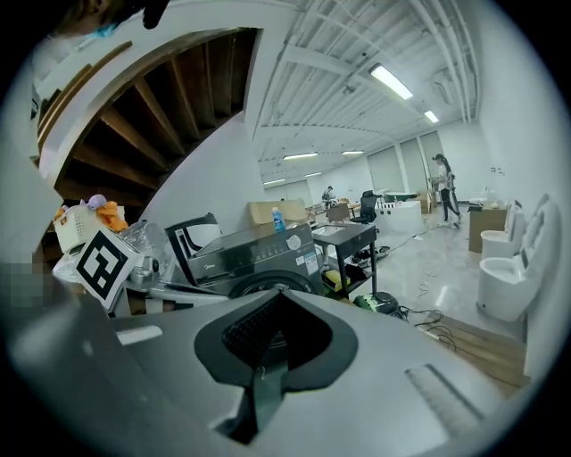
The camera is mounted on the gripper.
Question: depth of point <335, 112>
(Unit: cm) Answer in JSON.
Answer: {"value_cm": 210}

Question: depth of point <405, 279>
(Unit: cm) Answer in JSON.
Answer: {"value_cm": 123}

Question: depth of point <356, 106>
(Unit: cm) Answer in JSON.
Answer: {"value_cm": 193}

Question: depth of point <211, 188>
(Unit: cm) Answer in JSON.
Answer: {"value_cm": 149}

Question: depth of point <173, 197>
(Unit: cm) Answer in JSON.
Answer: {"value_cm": 128}

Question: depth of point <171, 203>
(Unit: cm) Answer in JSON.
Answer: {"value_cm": 128}

